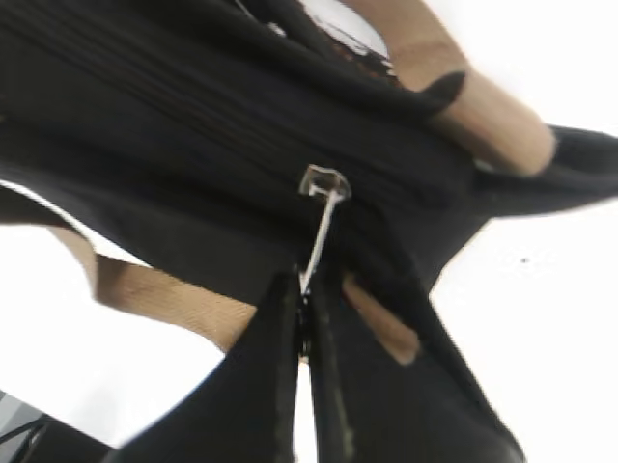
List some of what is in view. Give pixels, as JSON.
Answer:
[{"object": "zipper", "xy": [323, 228]}, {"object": "bag", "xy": [146, 107]}]

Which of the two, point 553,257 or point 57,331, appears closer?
point 553,257

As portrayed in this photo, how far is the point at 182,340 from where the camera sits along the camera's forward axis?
0.311 meters

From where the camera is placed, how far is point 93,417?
0.328 m

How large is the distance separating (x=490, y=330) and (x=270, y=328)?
0.241 metres

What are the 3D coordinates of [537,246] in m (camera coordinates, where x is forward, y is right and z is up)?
(0.283, 0.134, -0.019)

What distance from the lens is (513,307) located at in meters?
0.290

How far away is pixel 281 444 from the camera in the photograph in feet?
0.186

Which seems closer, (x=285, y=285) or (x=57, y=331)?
(x=285, y=285)

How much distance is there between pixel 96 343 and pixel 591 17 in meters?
0.357

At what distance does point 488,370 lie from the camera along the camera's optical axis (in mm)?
298

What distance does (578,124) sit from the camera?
27.0cm

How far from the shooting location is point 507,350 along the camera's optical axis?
0.295 meters

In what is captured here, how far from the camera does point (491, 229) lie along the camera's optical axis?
0.284 metres

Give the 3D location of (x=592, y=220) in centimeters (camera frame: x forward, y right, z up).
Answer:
(27.8, 16.4, -0.4)
